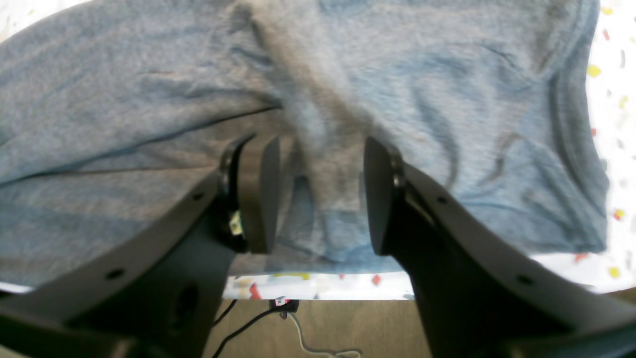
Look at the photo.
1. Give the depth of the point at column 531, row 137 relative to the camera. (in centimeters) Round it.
20 centimeters.
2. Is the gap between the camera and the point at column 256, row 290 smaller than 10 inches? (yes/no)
Yes.
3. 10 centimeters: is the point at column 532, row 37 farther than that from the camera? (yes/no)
Yes.
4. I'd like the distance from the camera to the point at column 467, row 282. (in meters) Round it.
0.06 meters.
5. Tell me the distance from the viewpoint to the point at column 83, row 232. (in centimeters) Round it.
20 centimeters.
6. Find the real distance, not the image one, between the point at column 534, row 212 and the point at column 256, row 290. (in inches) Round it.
9 inches.
